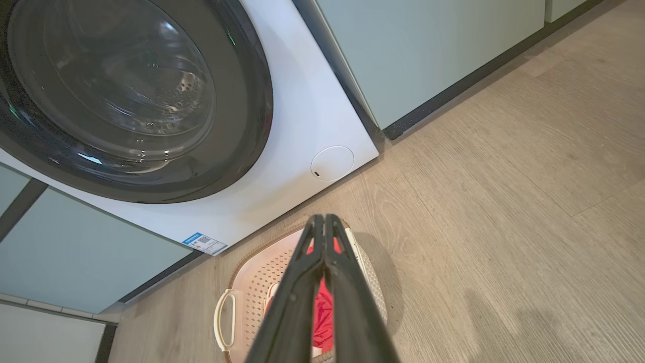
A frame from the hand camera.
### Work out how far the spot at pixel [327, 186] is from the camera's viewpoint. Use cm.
68.9 cm

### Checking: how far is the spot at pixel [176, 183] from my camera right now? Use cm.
53.9 cm

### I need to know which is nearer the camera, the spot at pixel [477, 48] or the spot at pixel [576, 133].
The spot at pixel [576, 133]

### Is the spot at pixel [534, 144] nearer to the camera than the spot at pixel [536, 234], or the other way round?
The spot at pixel [536, 234]

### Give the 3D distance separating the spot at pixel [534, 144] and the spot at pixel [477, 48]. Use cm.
23.4 cm

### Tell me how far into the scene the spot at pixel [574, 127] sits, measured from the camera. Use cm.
46.0 cm

